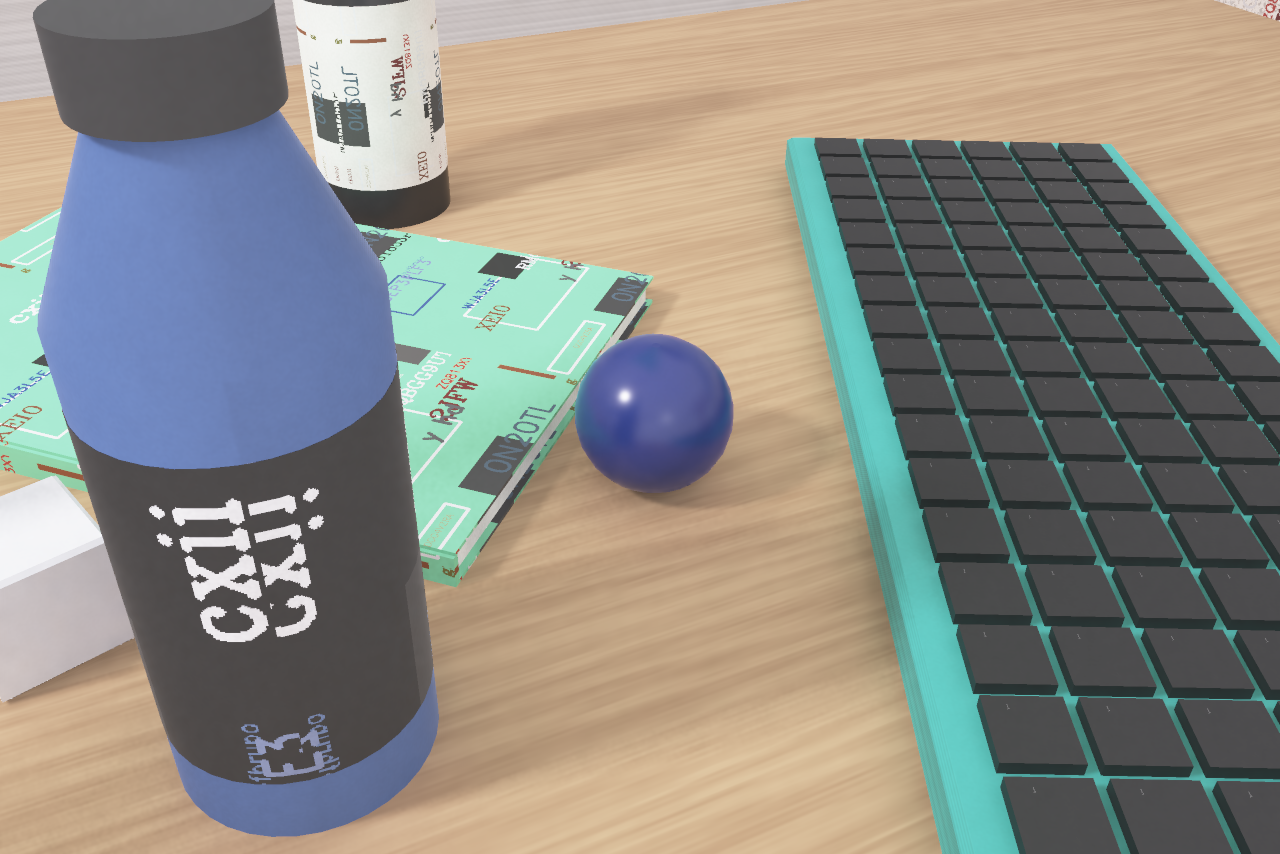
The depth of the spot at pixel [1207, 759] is 213 mm.
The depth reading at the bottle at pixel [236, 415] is 164 mm.
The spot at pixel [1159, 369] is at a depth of 322 mm.
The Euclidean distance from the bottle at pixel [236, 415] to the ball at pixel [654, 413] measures 126 mm.
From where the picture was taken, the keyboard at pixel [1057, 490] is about 277 mm away.
